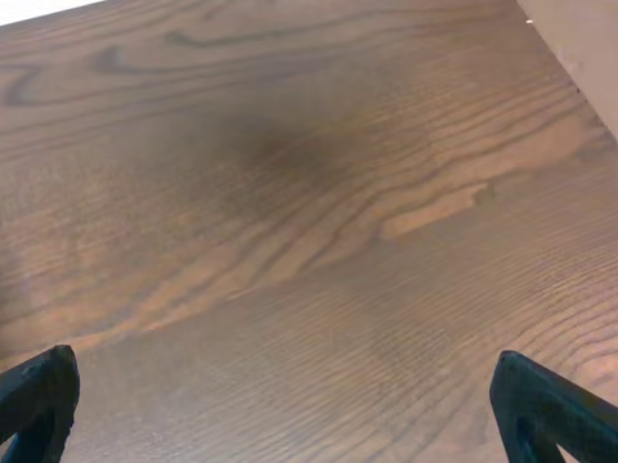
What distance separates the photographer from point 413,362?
0.36 m

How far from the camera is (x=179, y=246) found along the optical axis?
0.36 metres

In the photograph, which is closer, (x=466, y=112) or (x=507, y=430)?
(x=507, y=430)

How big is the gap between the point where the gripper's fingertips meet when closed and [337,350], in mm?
267

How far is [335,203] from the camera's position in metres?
0.39

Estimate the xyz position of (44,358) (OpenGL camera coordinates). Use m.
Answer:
(-0.054, -0.026, -0.081)

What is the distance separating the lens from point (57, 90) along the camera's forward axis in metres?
0.40

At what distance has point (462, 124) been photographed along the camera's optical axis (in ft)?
1.44

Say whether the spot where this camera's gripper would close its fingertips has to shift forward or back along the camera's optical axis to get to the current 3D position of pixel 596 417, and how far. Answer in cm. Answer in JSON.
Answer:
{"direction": "back", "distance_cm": 2.6}

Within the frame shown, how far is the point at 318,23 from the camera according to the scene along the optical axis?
0.46 m

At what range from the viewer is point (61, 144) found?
38.3 cm

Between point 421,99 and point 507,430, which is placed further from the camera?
point 421,99

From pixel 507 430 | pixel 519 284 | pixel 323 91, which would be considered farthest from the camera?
pixel 323 91

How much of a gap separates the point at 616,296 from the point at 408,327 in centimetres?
19.8

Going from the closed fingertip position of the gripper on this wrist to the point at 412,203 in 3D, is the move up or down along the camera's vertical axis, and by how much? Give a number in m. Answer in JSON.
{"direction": "up", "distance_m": 0.061}

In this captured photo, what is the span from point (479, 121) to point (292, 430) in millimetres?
350

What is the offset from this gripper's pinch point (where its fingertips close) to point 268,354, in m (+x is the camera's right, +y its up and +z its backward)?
(-0.028, -0.067, -0.249)

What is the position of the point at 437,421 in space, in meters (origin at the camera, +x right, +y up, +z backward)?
(0.103, -0.153, -0.342)

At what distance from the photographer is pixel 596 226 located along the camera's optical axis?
41.6 centimetres

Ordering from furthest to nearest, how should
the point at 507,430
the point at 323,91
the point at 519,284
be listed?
the point at 323,91 → the point at 519,284 → the point at 507,430

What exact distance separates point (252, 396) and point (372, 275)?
5.68 inches

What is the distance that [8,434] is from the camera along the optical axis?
0.07 meters

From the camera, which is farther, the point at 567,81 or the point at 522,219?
the point at 567,81

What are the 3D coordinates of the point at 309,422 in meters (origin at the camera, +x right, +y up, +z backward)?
(0.000, -0.151, -0.331)

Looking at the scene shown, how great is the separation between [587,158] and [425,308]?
0.24m

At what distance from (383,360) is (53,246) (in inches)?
11.85

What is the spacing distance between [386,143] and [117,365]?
31.8 centimetres
